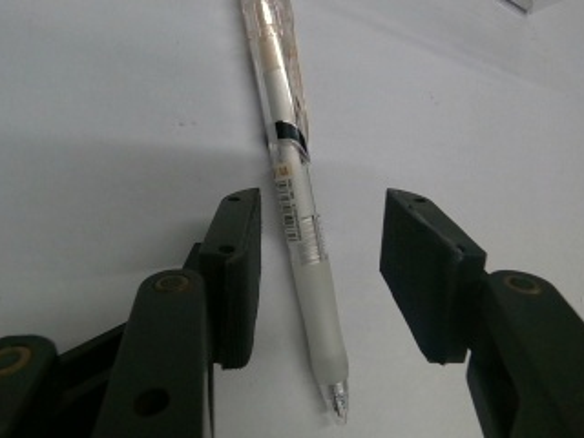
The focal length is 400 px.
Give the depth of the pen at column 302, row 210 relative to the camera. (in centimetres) 12 centimetres
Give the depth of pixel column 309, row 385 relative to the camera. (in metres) 0.13 metres
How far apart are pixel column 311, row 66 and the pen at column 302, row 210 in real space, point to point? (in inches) 2 inches
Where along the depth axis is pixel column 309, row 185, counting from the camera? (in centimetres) 12 centimetres
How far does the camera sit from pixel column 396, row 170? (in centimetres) 16 centimetres
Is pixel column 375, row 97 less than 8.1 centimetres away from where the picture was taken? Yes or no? No
